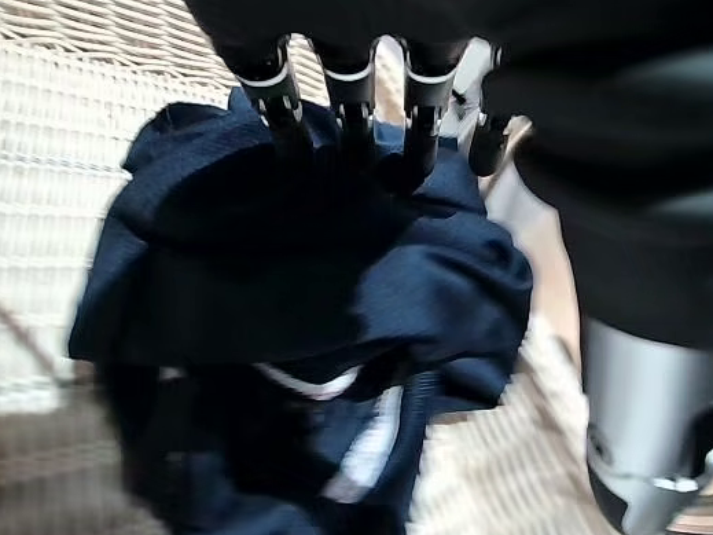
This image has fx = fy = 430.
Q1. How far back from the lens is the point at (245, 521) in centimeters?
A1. 16.4 cm

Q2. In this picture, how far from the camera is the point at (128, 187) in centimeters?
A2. 15.2 cm

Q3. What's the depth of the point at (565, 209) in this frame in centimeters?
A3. 6.8 cm

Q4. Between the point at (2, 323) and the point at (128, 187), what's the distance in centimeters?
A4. 9.7 cm

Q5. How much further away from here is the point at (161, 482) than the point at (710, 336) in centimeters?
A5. 10.2 cm

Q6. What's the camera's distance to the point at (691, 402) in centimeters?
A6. 7.8 cm

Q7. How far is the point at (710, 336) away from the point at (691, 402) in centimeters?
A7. 1.9 cm

